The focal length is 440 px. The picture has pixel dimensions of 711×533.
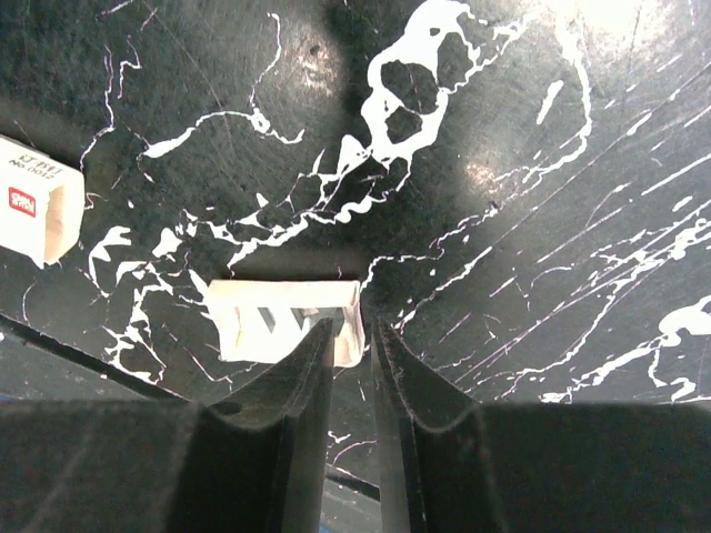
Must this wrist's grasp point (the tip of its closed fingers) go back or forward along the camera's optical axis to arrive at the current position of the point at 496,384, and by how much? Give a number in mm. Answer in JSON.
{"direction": "forward", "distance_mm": 33}

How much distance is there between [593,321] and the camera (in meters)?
0.155

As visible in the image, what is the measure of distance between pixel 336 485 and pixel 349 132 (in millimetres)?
215

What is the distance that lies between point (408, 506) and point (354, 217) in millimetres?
92

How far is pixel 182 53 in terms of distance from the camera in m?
0.114

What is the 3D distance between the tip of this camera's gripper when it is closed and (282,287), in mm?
28

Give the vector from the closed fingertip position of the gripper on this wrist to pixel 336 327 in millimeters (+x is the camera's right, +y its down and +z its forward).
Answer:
(-6, 0, 6)

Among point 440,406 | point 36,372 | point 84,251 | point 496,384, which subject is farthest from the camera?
point 36,372

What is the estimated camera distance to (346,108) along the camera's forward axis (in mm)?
119

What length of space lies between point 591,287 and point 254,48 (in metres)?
0.128

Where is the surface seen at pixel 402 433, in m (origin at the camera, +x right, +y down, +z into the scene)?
(0.007, 0.026, 0.069)

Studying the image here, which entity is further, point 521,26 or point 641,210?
point 641,210

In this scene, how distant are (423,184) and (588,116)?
46 mm

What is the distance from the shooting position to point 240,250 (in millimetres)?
153

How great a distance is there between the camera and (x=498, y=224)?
136 millimetres

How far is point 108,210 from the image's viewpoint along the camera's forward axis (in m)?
0.149

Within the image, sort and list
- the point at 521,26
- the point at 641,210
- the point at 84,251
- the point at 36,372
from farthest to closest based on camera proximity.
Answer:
the point at 36,372
the point at 84,251
the point at 641,210
the point at 521,26

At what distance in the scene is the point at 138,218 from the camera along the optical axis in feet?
0.489

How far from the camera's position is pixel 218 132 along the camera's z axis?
0.416 feet

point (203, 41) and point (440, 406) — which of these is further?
point (203, 41)

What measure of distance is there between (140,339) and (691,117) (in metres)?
0.209

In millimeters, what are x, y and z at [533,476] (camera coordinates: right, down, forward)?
(13, 14, 30)

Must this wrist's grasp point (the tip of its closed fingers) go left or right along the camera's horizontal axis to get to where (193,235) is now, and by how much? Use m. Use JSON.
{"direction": "left", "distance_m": 0.055}

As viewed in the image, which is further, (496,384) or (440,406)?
(496,384)

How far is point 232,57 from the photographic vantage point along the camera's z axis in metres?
0.113

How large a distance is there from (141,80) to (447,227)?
0.098 metres

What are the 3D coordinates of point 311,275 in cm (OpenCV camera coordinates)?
(-1.6, 0.2, 15.7)
